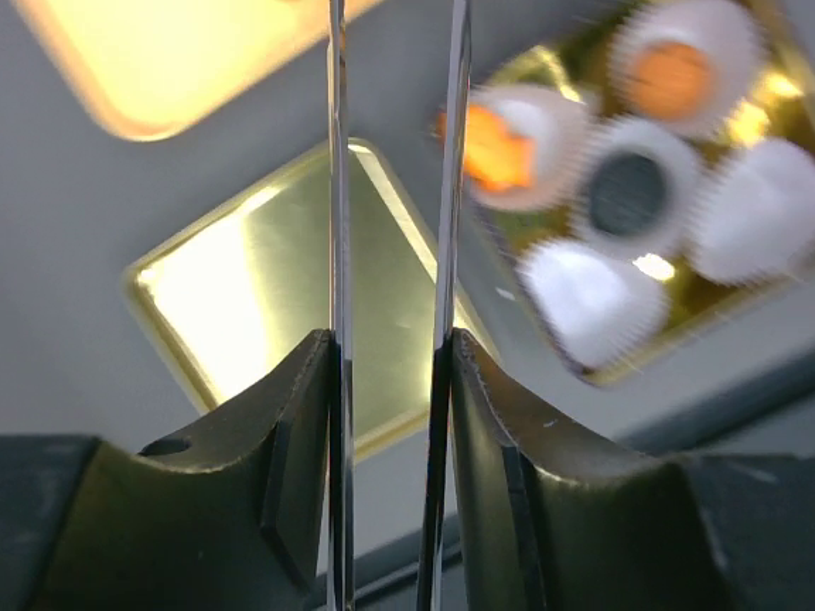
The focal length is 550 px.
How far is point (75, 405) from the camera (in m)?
0.36
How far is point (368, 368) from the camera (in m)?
0.35
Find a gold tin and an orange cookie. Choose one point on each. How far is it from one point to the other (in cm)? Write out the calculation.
Gold tin: pixel (783, 108), depth ≈ 28.6 cm
Orange cookie: pixel (672, 77), depth ≈ 30.1 cm
Offset across the image ≈ 5.5 cm
Depth offset = 30.1 - 28.6 = 1.5 cm
Straight-line distance = sqrt(offset across the image^2 + depth offset^2) = sqrt(5.5^2 + 1.5^2) = 5.7 cm
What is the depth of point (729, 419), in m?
0.36
